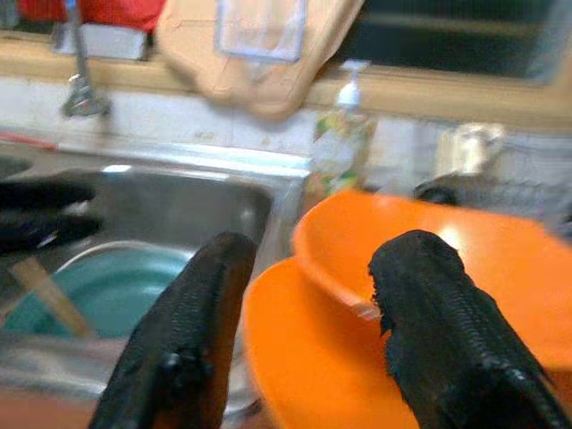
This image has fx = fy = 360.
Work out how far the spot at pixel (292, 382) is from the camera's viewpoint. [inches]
The range from the camera to the spot at pixel (292, 382) is 7.3 in.
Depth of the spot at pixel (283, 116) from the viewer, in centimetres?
The range from the camera to the spot at pixel (283, 116) is 58.8 cm.
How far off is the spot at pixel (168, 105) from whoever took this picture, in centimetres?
The distance between the lens and the spot at pixel (168, 105) is 62.0 cm.
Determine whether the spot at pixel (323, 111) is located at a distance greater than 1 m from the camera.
No.
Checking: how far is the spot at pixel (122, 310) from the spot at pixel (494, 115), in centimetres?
The estimated distance from the spot at pixel (494, 115) to the spot at pixel (122, 310) is 60.5 cm.
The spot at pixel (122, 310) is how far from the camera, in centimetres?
In this image, the depth of the spot at pixel (122, 310) is roughly 40.8 cm.
